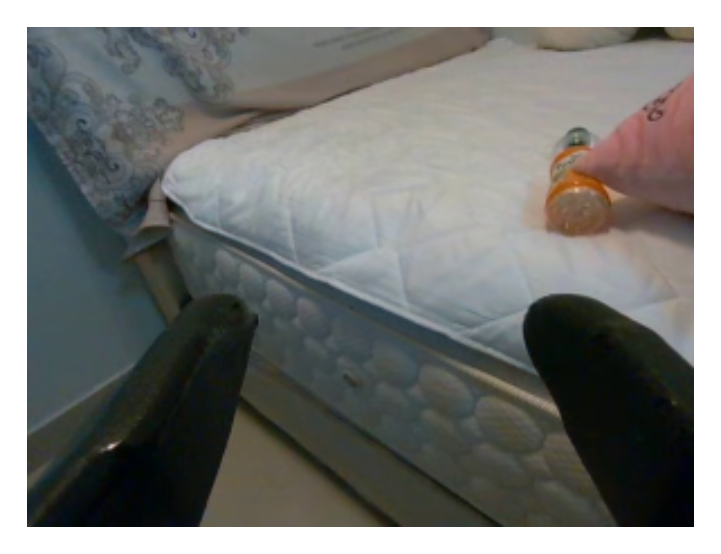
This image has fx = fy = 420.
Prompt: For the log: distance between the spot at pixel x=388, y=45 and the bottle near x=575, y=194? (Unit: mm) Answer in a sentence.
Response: They're about 896 millimeters apart.

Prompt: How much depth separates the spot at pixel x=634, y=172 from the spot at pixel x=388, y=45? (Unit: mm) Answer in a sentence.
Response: The gap is 752 millimeters.

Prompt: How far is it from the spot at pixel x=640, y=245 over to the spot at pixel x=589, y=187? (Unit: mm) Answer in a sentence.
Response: It's about 65 millimeters.

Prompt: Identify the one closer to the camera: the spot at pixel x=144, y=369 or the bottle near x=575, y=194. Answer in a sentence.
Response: The nearer one is the spot at pixel x=144, y=369.

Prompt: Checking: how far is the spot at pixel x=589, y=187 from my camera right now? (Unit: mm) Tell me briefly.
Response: 380 millimeters, roughly.

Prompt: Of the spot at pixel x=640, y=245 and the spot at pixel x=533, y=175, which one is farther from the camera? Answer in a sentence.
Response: I think the spot at pixel x=533, y=175.

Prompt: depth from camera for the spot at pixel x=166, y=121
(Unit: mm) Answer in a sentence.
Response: That's 798 millimeters.

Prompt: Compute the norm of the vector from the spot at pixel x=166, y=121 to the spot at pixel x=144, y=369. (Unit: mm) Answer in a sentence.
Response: That's roughly 855 millimeters.

